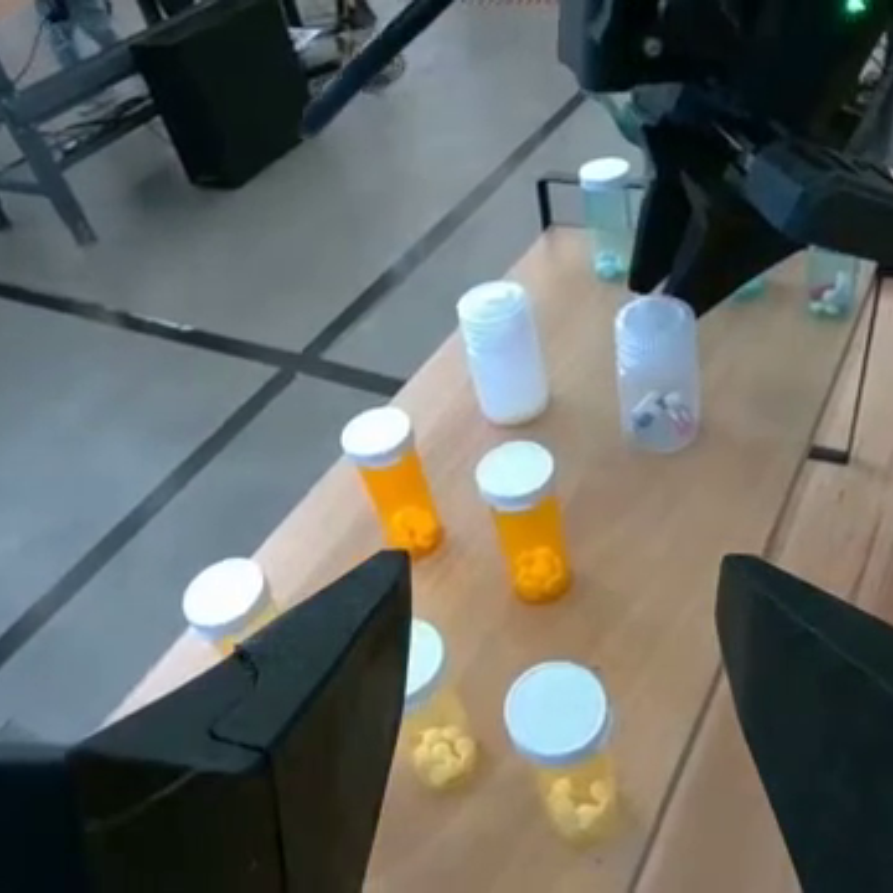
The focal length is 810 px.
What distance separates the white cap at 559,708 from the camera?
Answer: I'd estimate 7.9 inches.
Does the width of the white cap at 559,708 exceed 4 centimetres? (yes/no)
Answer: No
